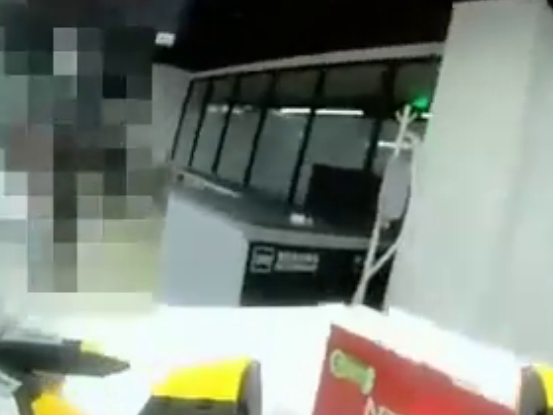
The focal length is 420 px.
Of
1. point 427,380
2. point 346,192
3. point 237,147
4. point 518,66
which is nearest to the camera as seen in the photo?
point 427,380

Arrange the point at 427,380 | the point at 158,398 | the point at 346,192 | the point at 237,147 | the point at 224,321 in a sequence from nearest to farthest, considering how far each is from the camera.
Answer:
the point at 158,398
the point at 427,380
the point at 224,321
the point at 346,192
the point at 237,147

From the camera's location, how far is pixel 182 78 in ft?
17.236

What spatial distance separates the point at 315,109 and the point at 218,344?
401.8 centimetres

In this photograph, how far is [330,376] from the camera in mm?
376

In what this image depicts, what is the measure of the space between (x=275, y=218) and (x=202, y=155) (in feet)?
10.438

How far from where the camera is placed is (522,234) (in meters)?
2.204

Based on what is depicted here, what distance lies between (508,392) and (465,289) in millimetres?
2240

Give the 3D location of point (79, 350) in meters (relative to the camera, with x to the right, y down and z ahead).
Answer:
(-0.186, 0.129, 0.338)

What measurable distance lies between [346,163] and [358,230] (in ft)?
4.292

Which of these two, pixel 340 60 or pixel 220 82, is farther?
pixel 220 82

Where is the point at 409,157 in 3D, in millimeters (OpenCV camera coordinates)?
(807, -305, 2443)

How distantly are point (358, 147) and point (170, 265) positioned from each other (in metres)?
2.077

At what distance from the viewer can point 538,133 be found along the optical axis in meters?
2.164

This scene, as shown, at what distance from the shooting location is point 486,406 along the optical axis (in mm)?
247

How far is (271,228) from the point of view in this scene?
2.296 m

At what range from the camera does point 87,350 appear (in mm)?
341

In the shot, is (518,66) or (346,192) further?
(346,192)

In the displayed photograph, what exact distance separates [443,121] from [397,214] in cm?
67.7

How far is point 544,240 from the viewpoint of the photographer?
6.857ft

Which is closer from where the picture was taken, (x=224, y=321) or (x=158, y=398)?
(x=158, y=398)

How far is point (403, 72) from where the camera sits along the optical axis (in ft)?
11.723

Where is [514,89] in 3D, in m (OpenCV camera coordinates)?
(1.387, -0.699, 2.118)
